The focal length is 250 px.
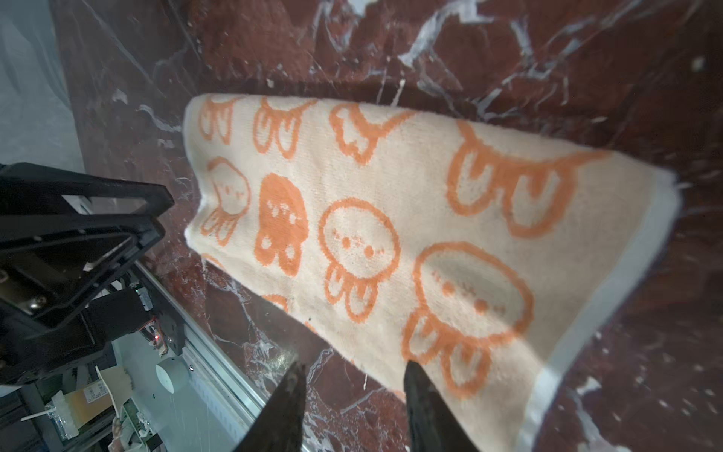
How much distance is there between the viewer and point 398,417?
0.176 m

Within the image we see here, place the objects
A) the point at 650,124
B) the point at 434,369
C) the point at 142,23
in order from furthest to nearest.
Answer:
the point at 142,23
the point at 434,369
the point at 650,124

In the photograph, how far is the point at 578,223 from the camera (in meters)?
0.079

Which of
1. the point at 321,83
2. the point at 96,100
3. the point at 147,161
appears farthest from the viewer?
the point at 96,100

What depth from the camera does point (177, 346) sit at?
0.372 metres

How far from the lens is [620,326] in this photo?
0.100 metres

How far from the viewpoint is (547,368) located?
96 mm

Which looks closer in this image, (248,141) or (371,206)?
(371,206)

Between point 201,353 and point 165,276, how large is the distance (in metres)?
0.113

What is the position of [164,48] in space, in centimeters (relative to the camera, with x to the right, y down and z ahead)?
(-17.0, -15.2, 23.0)

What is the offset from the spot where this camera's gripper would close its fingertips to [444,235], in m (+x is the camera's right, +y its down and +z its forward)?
(0.040, -0.047, 0.013)

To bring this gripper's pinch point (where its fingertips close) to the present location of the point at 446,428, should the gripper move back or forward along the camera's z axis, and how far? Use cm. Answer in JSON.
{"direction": "back", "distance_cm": 3.1}

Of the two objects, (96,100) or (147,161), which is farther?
(96,100)

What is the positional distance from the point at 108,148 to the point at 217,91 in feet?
0.981

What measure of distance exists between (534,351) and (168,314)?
0.433m

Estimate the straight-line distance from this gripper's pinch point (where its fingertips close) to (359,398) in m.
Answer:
0.123

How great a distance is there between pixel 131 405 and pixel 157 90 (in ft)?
3.097

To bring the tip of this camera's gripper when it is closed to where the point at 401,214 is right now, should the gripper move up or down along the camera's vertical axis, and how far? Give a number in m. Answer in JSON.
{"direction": "up", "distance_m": 0.056}

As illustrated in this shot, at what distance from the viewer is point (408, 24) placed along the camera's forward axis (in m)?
0.116

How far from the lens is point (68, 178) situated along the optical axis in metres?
0.151

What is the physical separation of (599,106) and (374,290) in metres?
0.115

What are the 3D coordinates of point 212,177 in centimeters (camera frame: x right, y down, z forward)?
(-10.8, -3.6, 19.7)

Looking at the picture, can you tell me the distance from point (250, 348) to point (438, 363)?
0.732ft

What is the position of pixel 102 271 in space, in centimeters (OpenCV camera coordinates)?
(-14.3, 2.3, 14.6)

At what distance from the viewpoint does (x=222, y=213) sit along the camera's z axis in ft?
0.663

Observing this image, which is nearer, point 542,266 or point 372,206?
point 542,266

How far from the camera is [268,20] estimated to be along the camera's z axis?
159mm
